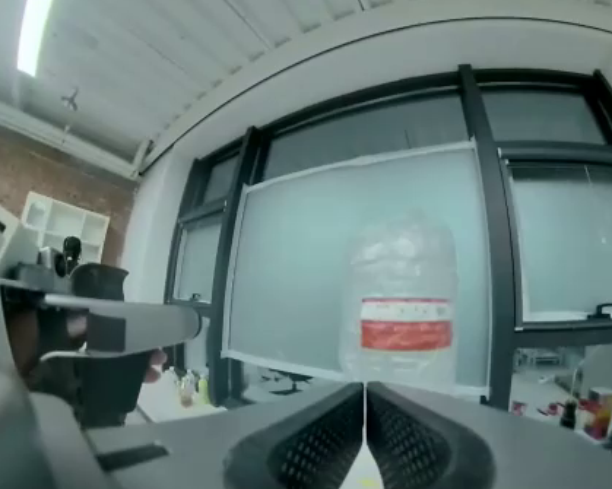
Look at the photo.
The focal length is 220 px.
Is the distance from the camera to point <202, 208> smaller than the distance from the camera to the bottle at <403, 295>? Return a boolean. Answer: false
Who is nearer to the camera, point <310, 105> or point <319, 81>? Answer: The nearer one is point <319, 81>.
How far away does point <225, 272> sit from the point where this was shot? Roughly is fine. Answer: 1.6 metres or so.
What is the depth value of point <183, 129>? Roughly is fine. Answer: Roughly 2.1 metres.
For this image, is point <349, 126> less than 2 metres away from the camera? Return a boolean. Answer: true
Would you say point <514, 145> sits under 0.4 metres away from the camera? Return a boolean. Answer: false
